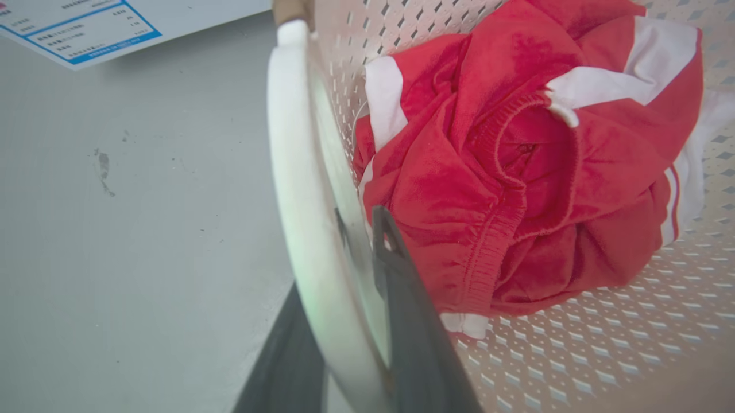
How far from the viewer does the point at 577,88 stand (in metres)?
0.182

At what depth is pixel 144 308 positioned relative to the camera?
0.805ft

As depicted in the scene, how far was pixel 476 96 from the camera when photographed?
0.184m

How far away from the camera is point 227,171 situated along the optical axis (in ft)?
0.831

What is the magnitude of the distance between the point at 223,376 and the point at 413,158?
251mm

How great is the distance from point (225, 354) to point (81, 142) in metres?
0.236

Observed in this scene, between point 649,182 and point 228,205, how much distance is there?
321mm

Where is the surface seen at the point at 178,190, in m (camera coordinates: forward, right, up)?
(0.251, -0.171, 0.007)

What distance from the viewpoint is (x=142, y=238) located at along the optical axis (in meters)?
0.248

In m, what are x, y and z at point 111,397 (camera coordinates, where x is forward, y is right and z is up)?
(0.237, -0.233, -0.182)

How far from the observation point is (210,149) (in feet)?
0.830

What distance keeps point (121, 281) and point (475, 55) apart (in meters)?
0.345

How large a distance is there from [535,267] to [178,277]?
0.961ft

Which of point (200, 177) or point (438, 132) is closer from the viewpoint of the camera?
point (438, 132)

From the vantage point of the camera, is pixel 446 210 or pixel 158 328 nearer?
pixel 446 210

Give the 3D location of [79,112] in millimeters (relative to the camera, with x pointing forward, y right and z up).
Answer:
(250, -270, 80)

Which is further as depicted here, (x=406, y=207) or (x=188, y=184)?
(x=188, y=184)

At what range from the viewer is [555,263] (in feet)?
0.630

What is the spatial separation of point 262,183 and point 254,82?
0.305ft

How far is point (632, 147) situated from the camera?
0.578 ft

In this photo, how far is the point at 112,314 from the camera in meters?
0.244
